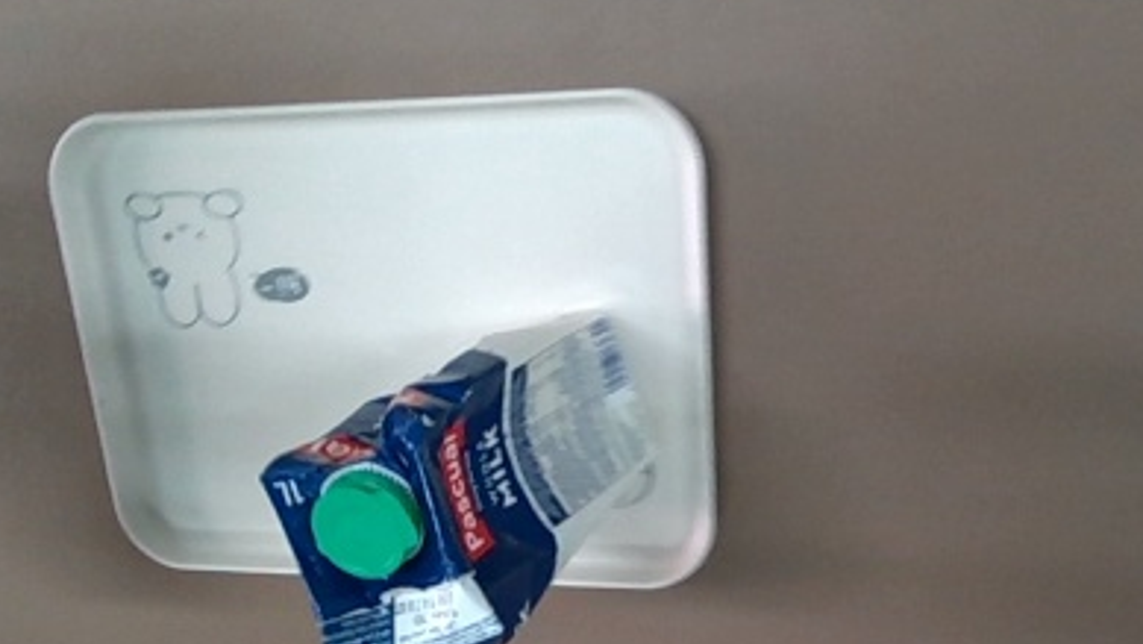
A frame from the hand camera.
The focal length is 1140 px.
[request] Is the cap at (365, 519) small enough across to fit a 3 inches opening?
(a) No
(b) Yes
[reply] (b) Yes
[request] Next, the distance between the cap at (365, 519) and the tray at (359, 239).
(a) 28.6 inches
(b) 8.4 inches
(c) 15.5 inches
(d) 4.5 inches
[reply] (b) 8.4 inches
